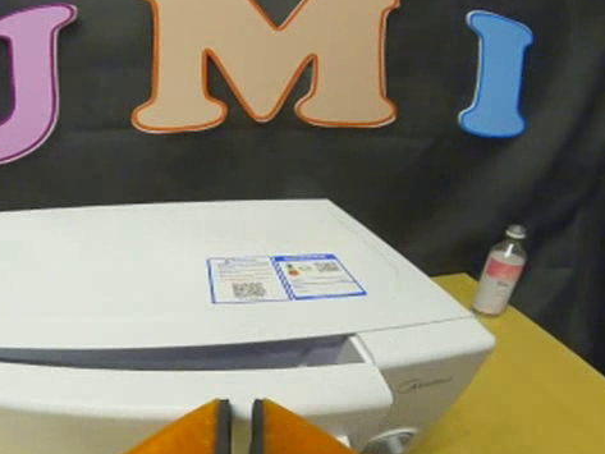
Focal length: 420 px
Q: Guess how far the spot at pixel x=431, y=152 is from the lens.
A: Somewhere near 58.3 centimetres.
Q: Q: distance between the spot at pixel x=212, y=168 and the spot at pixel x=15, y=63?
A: Around 33.0 centimetres, point to point.
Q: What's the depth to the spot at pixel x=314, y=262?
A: I'd say 26.6 centimetres.
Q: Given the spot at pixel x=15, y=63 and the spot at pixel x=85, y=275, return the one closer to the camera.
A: The spot at pixel x=85, y=275 sits closer.
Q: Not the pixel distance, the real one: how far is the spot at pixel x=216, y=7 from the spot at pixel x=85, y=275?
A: It's about 43.2 centimetres.
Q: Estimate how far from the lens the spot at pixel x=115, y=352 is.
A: About 16.2 centimetres.
